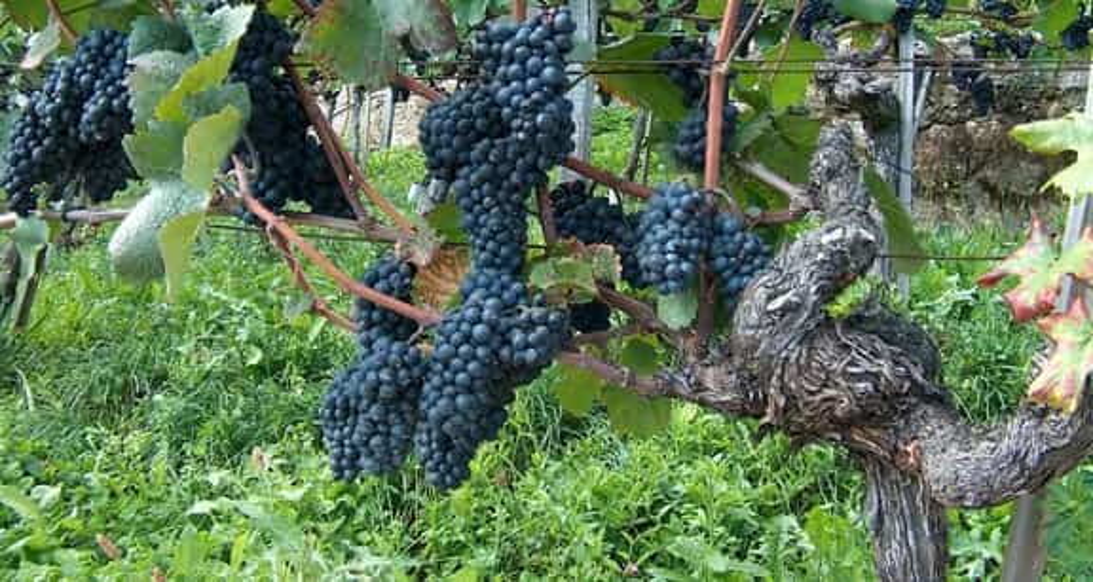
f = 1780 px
Compare the reddish leaf seen at x=1029, y=275 with the vine branch seen at x=325, y=260: which one is closer to the camera?
The reddish leaf sits closer.
dist the green leaf seen at x=896, y=224 to the vine branch seen at x=325, y=260? (Unit: m) Roughly is fine.
Best guess: 0.5 m.
If I drew a straight line from the reddish leaf seen at x=1029, y=275 to the stem seen at x=568, y=162, how long would it be? (Unit: m) Roughly is fine.
roughly 0.4 m
What depth would a depth sensor at the camera report for the bunch of dark grapes seen at x=503, y=133? (Unit: m) Roughly is fine.
Around 1.2 m.
what depth is the stem seen at x=568, y=162 at
(Unit: m) Roughly is fine.
Roughly 1.3 m from the viewpoint.
How far back from the lens is the green leaf seen at x=896, y=224? (Unit: m) Roughly is fine.
It's about 1.4 m away.
Distance of the point at x=1027, y=308 relative to the bunch of dark grapes seen at x=503, y=133? (Unit: m) Roughly is fine.
Roughly 0.4 m in a straight line.
Is the point at x=1027, y=308 or is the point at x=475, y=162 the farther one from the camera?
My answer is the point at x=475, y=162.
